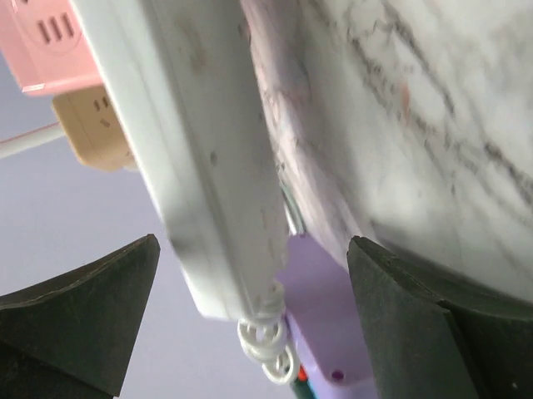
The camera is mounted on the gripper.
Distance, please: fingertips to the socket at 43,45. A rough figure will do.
0.13 metres
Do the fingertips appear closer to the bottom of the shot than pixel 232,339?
no
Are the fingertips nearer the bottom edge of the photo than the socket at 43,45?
yes
